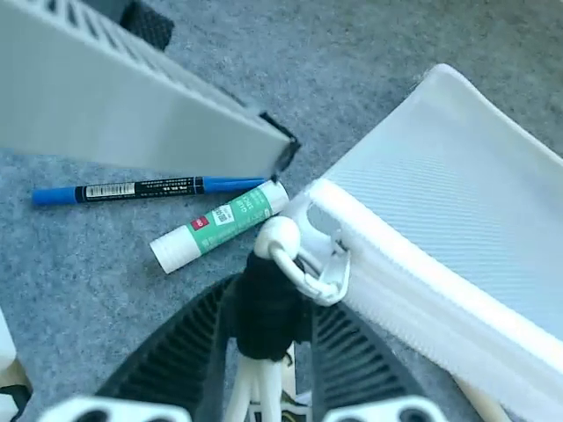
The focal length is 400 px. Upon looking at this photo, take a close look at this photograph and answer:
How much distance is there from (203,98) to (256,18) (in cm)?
28.0

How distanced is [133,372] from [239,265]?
0.146 meters

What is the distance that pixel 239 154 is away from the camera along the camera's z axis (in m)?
0.098

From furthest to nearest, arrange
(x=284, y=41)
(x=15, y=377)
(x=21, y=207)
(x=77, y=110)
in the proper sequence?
(x=284, y=41), (x=21, y=207), (x=15, y=377), (x=77, y=110)

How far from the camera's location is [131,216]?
23.7 centimetres

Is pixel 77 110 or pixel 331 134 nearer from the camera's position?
pixel 77 110

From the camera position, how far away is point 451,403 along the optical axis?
20.1cm

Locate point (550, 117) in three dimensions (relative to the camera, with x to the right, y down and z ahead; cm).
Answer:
(19.6, -7.2, 30.3)

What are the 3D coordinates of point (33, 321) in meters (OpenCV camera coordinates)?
(-0.134, 0.057, 0.205)

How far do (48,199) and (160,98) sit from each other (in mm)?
195

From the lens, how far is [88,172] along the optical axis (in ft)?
0.812

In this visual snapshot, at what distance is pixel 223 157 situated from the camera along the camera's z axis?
95 millimetres

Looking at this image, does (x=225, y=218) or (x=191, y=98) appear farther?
(x=225, y=218)

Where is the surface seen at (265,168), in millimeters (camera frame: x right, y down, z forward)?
(-8, -12, 110)

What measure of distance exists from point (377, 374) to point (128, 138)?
70 mm

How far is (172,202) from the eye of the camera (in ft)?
0.800

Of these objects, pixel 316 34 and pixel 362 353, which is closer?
pixel 362 353

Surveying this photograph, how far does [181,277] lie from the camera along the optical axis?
0.222 meters

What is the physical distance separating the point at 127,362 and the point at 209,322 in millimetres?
23

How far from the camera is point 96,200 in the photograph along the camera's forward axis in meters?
0.234

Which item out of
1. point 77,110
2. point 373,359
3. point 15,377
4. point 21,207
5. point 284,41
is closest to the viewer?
point 77,110

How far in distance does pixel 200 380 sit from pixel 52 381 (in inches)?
5.97

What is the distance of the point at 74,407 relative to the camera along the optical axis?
0.226 feet
